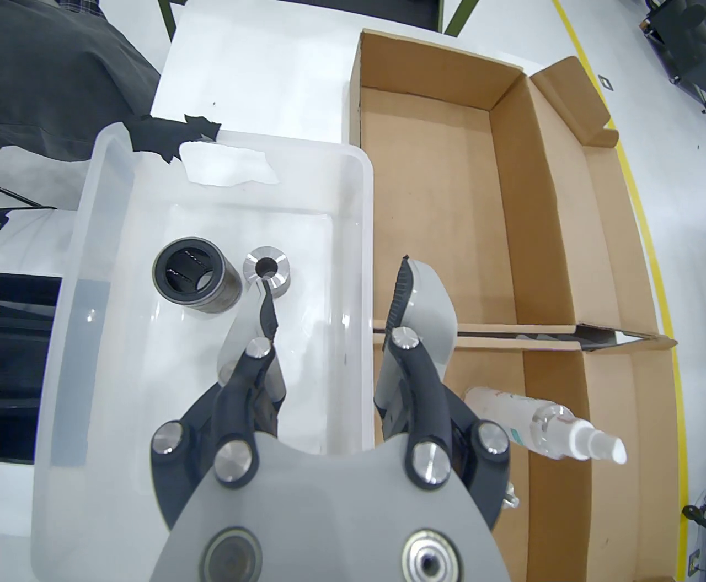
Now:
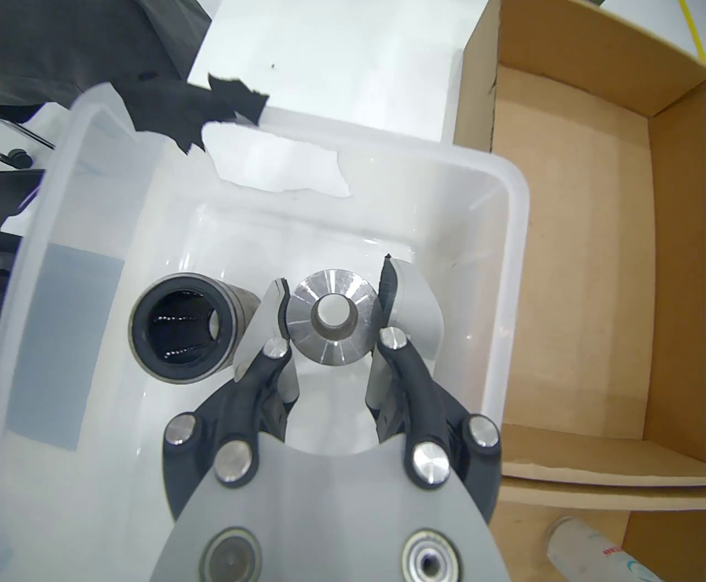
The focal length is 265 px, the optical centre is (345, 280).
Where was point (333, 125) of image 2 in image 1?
[259, 137]
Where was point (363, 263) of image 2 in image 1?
[298, 232]
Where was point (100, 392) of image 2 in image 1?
[108, 353]
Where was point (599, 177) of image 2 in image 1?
[453, 156]
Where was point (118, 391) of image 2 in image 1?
[124, 349]
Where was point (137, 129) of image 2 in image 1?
[134, 150]
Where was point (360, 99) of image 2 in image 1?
[281, 122]
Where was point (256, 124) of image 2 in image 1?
[214, 140]
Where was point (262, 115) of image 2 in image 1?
[217, 135]
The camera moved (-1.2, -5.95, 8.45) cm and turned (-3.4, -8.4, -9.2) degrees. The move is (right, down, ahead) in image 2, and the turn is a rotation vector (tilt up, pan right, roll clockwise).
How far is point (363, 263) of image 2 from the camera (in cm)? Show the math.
Match in image 1: (298, 232)
Lens distortion: small
Corrected for the turn = (298, 232) rotated by (3.4, 8.4, 9.2) degrees = (346, 213)
Parallax in y = 213 − 263 = -50 px
Pixels from centre = 213 − 280 = -67 px
Depth = (focal length × move down − pixels from centre × move ahead) / parallax = (265 × (-5.95) − (-67) × 8.45) / (-50) = (-1576.75 − (-566.15)) / (-50) = -1010.6 / (-50) = 20.2 cm
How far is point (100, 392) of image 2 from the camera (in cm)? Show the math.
Match in image 1: (108, 353)
Lens distortion: too large to triangulate
Estimated depth ≈ 17.6 cm
